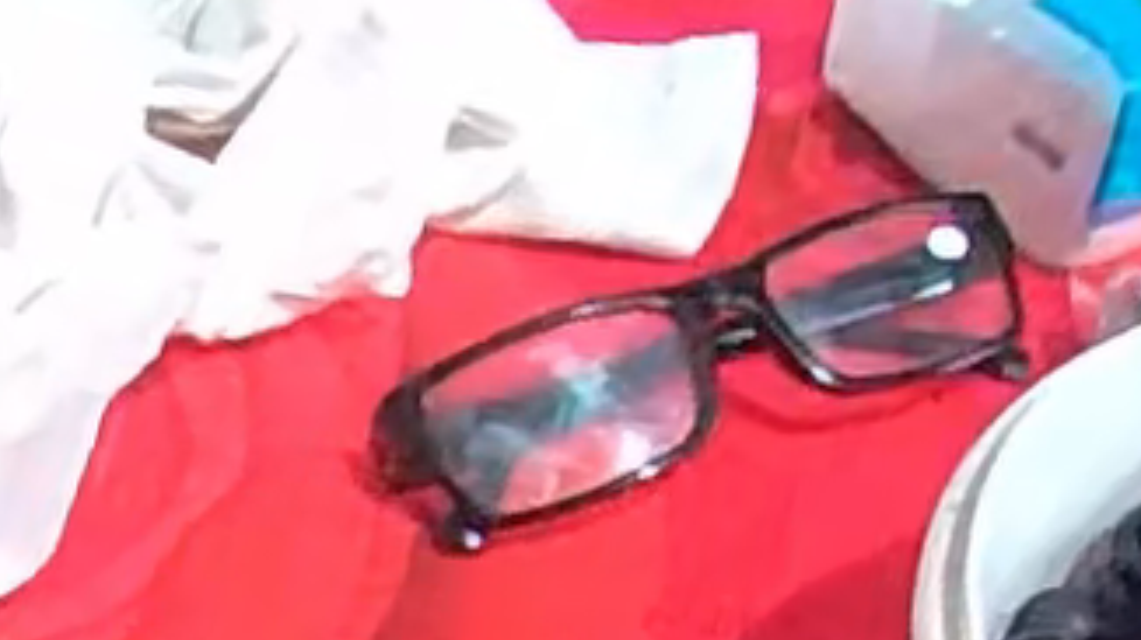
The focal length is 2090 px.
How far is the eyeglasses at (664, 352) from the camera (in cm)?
41.0
